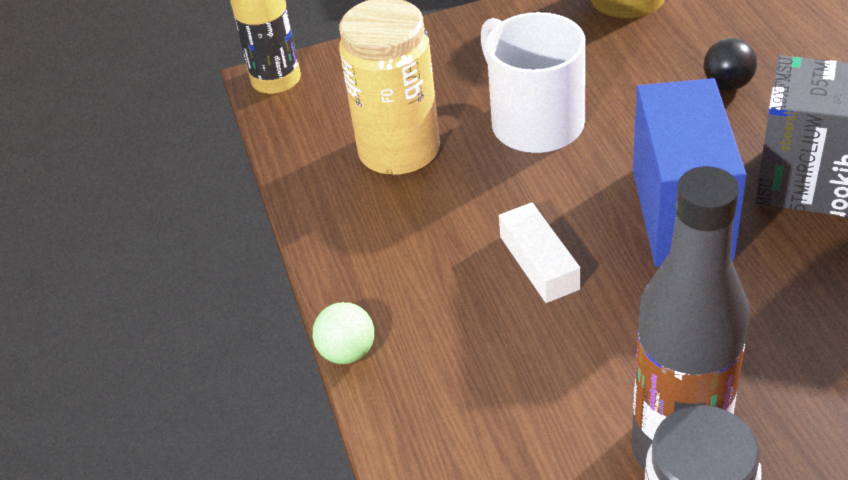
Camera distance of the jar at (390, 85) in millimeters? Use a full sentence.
Looking through the camera, the jar at (390, 85) is about 881 millimeters away.
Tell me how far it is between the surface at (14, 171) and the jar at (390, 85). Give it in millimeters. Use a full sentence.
The distance separating the surface at (14, 171) and the jar at (390, 85) is roughly 1289 millimeters.
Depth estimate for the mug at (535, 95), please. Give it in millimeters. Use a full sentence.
In camera coordinates, the mug at (535, 95) has a depth of 915 millimeters.
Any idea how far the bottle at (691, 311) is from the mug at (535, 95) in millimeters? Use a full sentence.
The bottle at (691, 311) and the mug at (535, 95) sit about 333 millimeters from each other.
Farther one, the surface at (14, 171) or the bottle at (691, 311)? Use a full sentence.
As for the surface at (14, 171) and the bottle at (691, 311), the farther away is the surface at (14, 171).
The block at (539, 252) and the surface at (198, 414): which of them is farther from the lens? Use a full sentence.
Of the block at (539, 252) and the surface at (198, 414), the camera is farther from the surface at (198, 414).
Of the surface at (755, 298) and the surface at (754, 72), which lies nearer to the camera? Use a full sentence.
In the comparison between the surface at (755, 298) and the surface at (754, 72), the closer to the camera is the surface at (755, 298).
